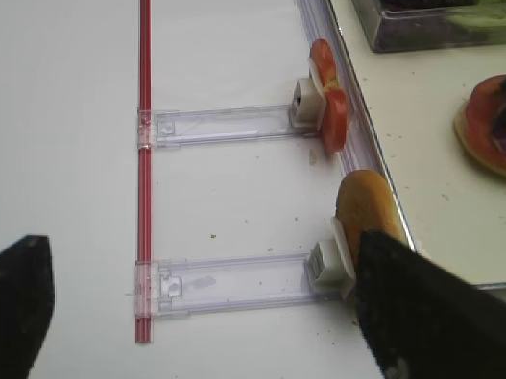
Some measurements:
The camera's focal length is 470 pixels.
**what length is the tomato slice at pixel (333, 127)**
Approx. 4.7cm.

